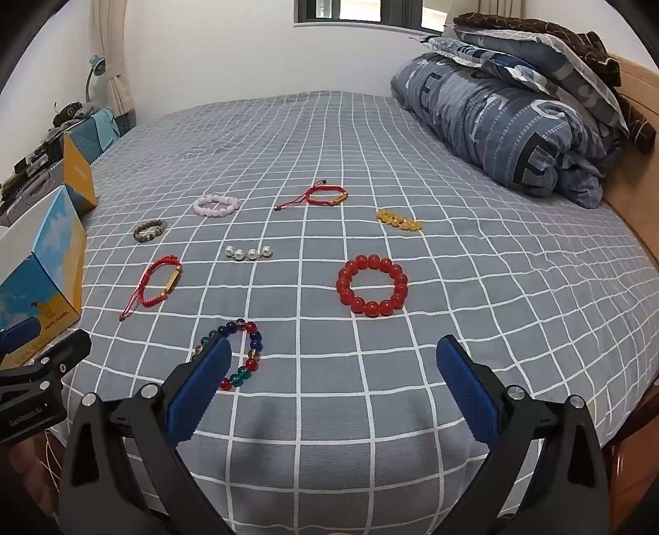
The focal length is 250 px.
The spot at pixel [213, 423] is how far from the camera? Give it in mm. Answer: ~146 mm
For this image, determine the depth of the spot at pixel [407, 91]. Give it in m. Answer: ~0.798 m
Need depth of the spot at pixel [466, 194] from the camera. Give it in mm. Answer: ~395 mm
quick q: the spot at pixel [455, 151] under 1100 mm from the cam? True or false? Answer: True
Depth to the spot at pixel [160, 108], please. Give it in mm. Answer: ~926 mm
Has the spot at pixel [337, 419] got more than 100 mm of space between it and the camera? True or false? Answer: True
